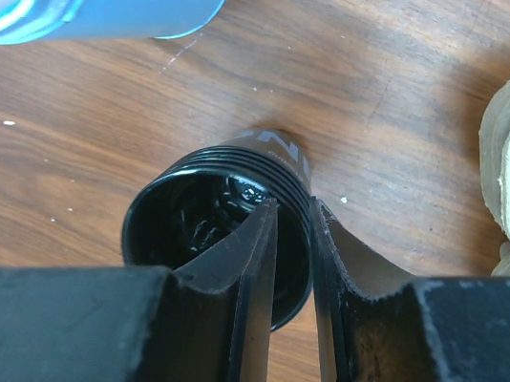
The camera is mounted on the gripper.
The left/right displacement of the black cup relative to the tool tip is 5.2 cm left.
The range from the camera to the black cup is 20.9 cm.
